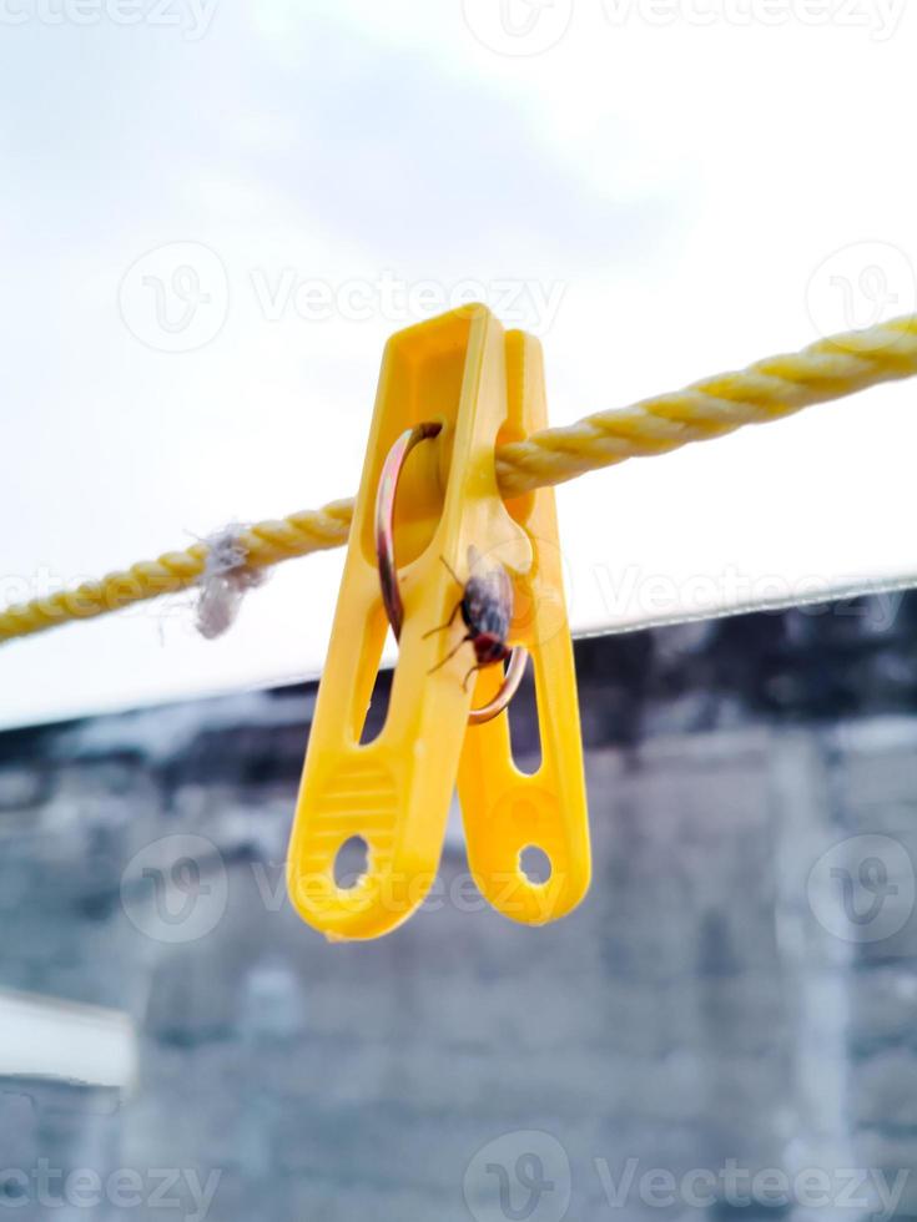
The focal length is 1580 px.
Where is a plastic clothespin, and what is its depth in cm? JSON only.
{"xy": [432, 685], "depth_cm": 13.4}
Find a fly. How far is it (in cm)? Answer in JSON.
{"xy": [480, 614], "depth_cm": 13.7}
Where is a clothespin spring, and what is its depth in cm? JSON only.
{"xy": [391, 565], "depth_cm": 14.0}
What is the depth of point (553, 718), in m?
0.148
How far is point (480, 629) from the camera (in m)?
0.137
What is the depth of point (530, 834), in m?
0.147
